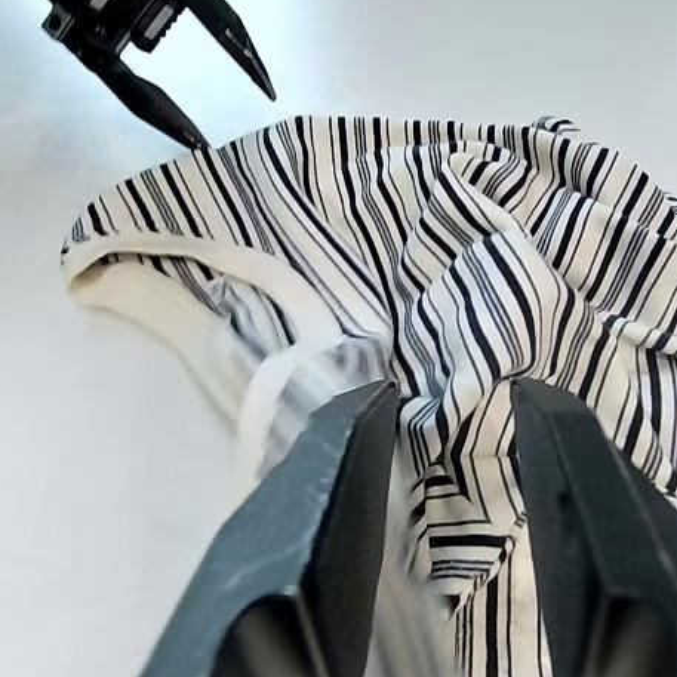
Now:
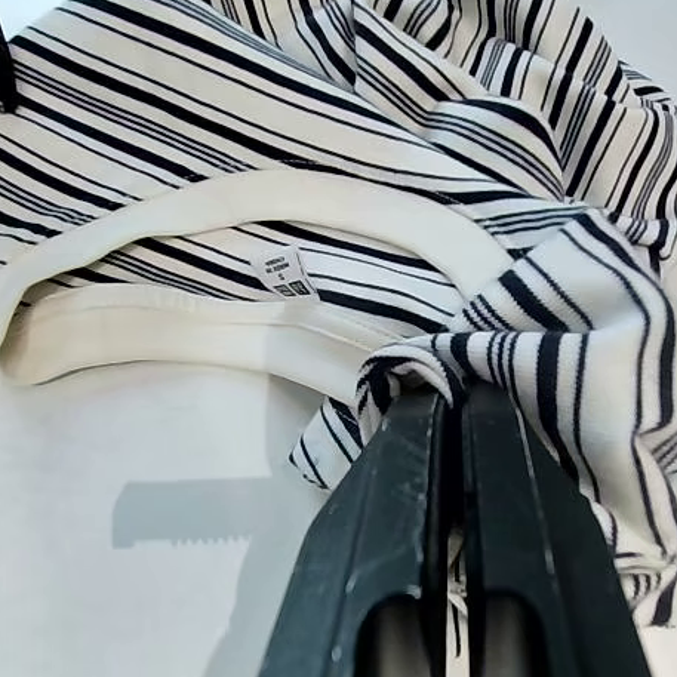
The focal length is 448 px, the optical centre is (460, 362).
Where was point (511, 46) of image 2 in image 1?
[577, 195]
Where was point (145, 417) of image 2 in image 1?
hidden
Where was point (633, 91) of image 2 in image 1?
out of view
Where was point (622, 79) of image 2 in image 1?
[674, 220]
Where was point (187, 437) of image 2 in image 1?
hidden
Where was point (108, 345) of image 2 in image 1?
[241, 437]
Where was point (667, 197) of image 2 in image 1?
out of view
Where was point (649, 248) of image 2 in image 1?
out of view
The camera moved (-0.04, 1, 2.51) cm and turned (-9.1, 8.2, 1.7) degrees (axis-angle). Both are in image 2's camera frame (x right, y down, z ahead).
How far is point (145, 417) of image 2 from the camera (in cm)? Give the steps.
Same point in image 1: hidden, so can't triangulate
Depth ≈ 13.5 cm
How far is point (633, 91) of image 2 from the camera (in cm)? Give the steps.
Same point in image 1: out of view, so can't triangulate
Depth ≈ 18.2 cm
